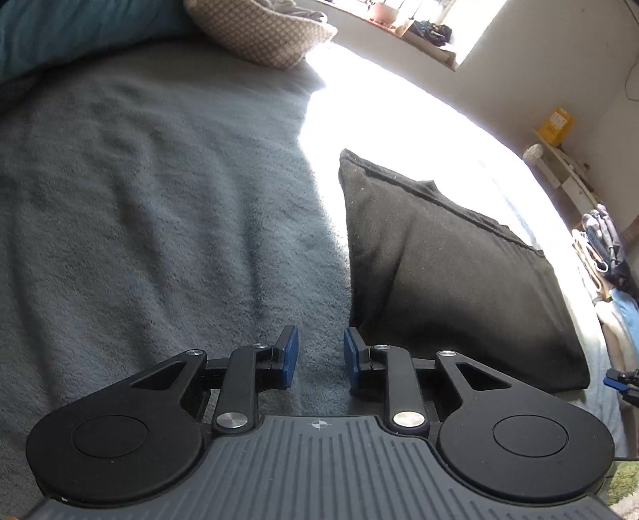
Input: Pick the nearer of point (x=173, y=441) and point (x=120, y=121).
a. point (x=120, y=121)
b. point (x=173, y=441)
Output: b
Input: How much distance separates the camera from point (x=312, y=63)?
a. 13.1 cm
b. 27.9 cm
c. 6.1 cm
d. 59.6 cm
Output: d
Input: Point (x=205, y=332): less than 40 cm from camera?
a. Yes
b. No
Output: a
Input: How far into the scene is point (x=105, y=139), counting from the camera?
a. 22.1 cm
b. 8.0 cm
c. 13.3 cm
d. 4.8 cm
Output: a
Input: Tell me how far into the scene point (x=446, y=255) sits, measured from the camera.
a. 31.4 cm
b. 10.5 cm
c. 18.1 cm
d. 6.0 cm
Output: a
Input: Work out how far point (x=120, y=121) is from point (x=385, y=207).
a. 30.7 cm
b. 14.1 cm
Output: a
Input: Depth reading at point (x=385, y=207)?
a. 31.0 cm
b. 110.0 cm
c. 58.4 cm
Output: a
